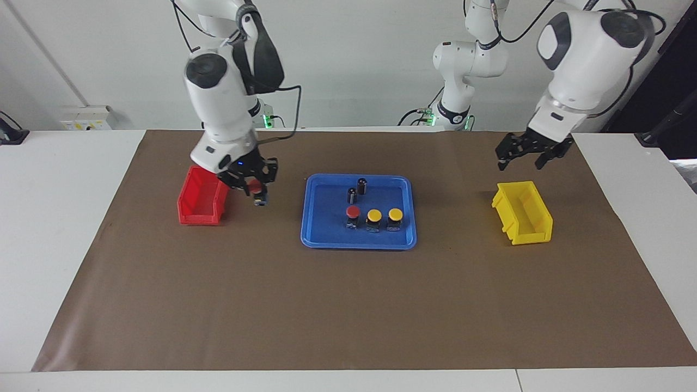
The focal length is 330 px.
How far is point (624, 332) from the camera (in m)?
0.85
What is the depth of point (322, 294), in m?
0.89
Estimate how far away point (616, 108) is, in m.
1.99
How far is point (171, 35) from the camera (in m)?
1.55
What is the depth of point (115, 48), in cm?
159.9
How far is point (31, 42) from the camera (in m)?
1.54
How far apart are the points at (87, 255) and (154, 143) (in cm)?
43.8
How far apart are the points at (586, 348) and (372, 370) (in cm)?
53.2
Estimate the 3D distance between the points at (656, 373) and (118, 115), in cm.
249.1
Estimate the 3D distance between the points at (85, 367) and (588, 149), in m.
1.65
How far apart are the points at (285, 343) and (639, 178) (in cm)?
127.5
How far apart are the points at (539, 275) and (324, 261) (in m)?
0.60
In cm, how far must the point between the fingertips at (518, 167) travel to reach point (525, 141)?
10.5
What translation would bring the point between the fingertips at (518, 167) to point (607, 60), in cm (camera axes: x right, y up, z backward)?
-0.3, 14.0, 27.2
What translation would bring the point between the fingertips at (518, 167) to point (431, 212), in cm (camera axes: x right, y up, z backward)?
-14.0, -11.9, -26.0
